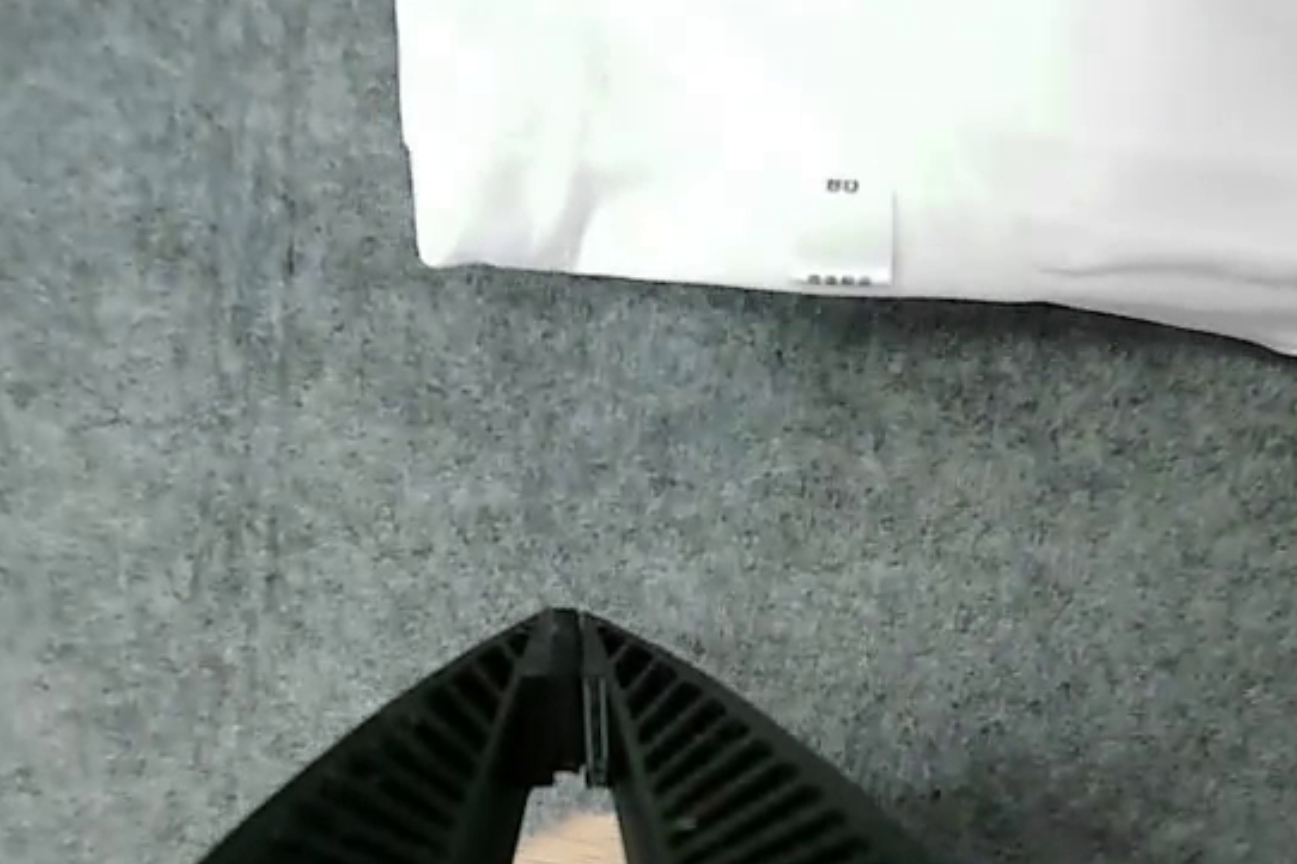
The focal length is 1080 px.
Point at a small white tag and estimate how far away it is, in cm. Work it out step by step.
Location: (843, 247)
Edge pixels: (843, 178), (843, 290)
Size in the image = 290 - 178 = 112 px
Physical size ≈ 1.6 cm
Distance = focal length × physical size / size in the image = 1080 × 1.6 / 112 = 15.4 cm
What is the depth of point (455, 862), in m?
0.090
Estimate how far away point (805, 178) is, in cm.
16.0
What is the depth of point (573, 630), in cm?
13.3
